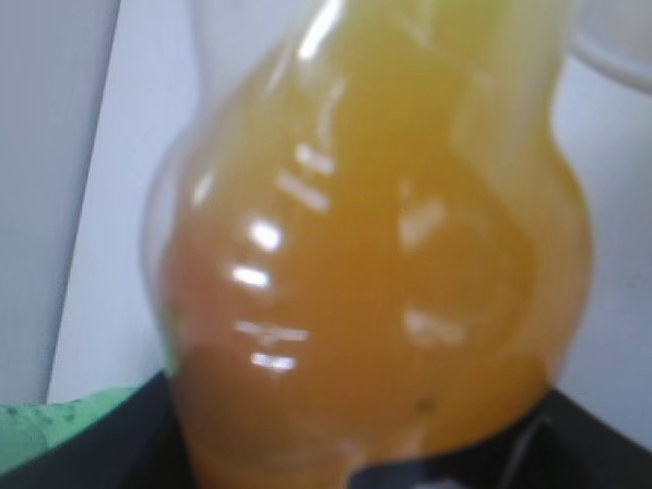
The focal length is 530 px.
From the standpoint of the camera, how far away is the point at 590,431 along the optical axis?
0.078 metres

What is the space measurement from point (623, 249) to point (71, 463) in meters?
0.143

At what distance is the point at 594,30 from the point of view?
6.54 inches

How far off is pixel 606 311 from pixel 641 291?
1.1 cm

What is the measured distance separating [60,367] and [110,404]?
9.8 cm

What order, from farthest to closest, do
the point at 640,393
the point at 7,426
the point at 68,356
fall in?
the point at 68,356 → the point at 7,426 → the point at 640,393

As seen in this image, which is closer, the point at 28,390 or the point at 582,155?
the point at 582,155

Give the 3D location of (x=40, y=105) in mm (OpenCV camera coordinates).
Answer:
(-178, -87, 340)

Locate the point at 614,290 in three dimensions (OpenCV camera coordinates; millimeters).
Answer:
(81, 13, 151)

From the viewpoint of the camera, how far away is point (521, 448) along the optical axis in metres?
0.077

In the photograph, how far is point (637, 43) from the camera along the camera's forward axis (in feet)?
0.517

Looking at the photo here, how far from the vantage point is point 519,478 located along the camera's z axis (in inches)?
3.07

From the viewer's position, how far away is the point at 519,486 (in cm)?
7.8

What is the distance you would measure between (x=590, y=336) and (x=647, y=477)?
0.096 m

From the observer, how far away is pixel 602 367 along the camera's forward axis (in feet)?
0.497

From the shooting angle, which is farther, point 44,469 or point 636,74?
point 636,74

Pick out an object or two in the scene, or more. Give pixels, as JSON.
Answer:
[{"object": "orange bottle", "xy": [366, 273]}]

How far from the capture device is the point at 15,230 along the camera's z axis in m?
0.328
